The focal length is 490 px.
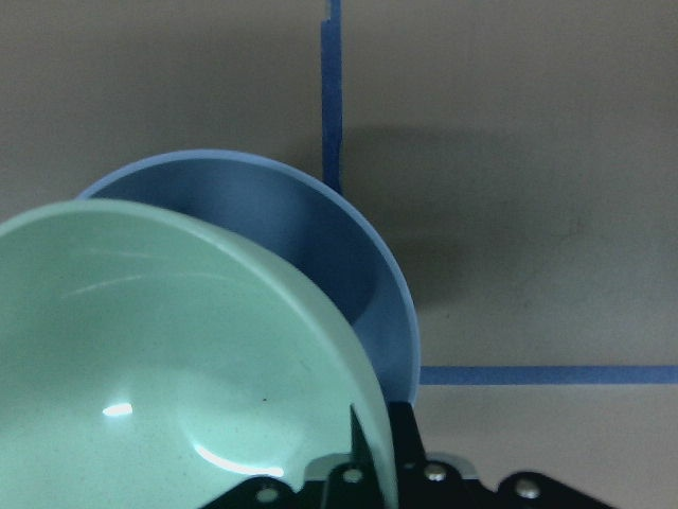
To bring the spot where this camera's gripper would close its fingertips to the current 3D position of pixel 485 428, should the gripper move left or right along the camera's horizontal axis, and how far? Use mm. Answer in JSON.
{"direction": "right", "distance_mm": 64}

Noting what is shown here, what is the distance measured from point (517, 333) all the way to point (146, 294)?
18.3 cm

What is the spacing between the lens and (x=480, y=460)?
0.868ft

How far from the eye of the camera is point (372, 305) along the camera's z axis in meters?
0.23

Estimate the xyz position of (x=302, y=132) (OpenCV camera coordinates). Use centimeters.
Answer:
(-2.0, -6.2, 24.6)

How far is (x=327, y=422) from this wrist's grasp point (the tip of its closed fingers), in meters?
0.03

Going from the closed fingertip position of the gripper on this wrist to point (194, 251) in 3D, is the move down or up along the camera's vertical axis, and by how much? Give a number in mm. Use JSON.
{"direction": "up", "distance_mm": 59}

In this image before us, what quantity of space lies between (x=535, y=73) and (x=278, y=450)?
21.2 cm

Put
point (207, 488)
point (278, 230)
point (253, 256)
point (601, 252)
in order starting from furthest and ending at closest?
1. point (601, 252)
2. point (278, 230)
3. point (207, 488)
4. point (253, 256)

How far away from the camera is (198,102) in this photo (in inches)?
9.64

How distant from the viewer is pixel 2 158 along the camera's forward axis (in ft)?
0.81

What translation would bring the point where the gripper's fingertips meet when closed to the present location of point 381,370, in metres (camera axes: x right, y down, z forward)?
(0.005, -0.007, 0.057)

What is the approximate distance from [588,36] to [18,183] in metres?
0.29

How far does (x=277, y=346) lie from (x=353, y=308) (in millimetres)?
61

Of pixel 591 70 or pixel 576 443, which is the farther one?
pixel 576 443

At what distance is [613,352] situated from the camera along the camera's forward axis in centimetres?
25.8

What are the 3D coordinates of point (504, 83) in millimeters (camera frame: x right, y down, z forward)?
(81, -86, 243)

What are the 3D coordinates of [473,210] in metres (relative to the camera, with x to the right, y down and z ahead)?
(0.067, -0.023, 0.250)

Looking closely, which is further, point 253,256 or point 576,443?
point 576,443

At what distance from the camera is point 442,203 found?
0.25 metres

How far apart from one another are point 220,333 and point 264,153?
10.1 cm

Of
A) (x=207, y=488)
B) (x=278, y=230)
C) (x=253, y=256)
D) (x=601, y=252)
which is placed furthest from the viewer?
(x=601, y=252)

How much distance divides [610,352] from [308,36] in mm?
224

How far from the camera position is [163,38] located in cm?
24.2

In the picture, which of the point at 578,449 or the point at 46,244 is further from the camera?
the point at 578,449

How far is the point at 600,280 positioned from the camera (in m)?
0.25

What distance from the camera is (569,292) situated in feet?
0.83
